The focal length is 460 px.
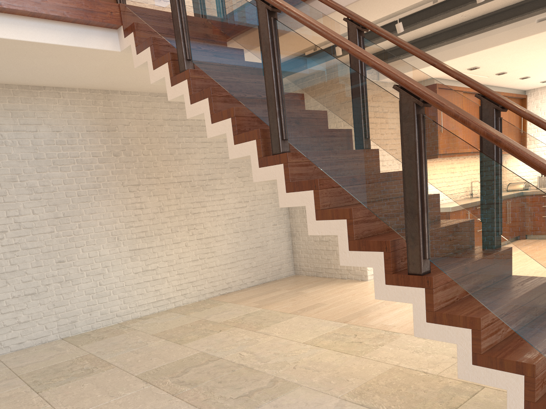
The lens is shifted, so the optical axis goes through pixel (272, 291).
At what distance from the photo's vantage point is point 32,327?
534 cm

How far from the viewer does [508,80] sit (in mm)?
7693

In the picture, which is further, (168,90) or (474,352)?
(168,90)

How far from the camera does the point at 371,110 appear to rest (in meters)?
2.54

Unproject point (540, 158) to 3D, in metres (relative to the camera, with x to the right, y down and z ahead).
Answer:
(1.15, -0.57, 1.99)

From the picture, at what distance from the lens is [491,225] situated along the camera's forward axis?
2.19m

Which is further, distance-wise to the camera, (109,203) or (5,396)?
(109,203)

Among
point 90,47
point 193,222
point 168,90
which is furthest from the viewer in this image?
point 193,222

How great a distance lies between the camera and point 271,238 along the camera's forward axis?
760 centimetres

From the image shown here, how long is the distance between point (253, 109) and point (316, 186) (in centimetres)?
82

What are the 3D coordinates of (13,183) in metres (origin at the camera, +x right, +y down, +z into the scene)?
(-2.84, -1.17, 5.08)

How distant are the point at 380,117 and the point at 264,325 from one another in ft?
10.1

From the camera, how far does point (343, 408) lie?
3.06 m

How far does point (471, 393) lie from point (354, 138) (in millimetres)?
1820

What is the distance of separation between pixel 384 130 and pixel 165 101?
450cm

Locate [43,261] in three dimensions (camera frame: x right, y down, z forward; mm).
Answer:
(-2642, -338, 5351)

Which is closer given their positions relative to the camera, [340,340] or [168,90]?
[168,90]

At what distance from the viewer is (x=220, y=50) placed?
336cm

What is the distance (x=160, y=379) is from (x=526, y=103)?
347 inches

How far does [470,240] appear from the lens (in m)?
2.29

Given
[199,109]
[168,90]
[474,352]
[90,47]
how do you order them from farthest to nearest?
[90,47]
[168,90]
[199,109]
[474,352]

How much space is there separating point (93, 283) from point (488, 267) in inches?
188

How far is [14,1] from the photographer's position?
3636 millimetres
